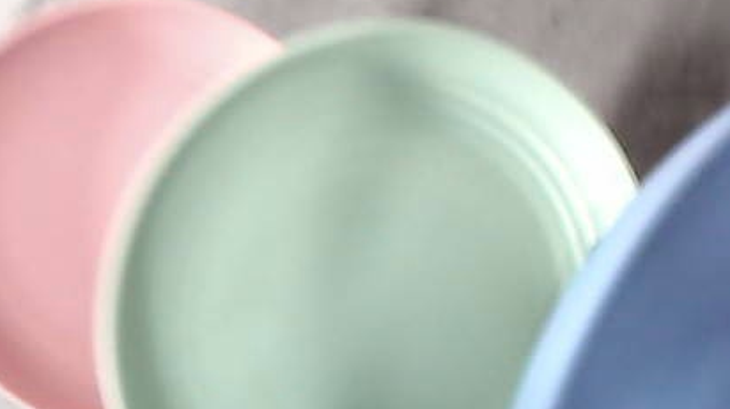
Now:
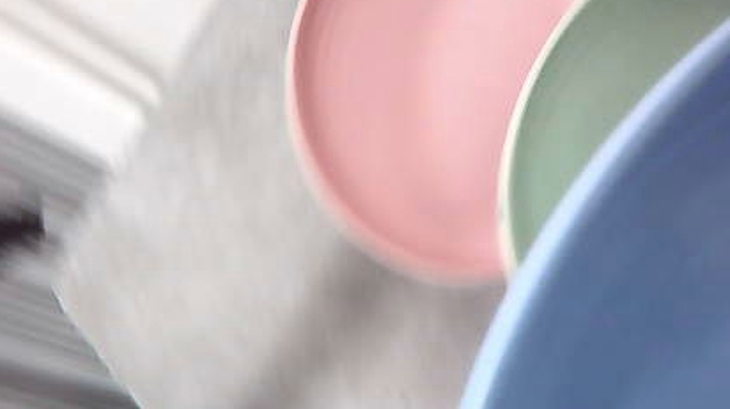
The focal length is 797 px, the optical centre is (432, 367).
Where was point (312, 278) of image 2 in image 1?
out of view
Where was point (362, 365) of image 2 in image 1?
out of view
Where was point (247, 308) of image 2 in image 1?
out of view
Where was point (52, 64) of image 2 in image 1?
out of view
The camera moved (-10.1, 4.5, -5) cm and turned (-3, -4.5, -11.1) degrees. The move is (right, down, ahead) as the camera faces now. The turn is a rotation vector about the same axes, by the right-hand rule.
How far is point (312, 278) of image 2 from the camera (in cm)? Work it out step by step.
Match in image 1: out of view, so can't triangulate
Depth by eye ≈ 59.8 cm
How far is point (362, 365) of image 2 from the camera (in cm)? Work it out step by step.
Match in image 1: out of view, so can't triangulate
Depth by eye ≈ 54.4 cm
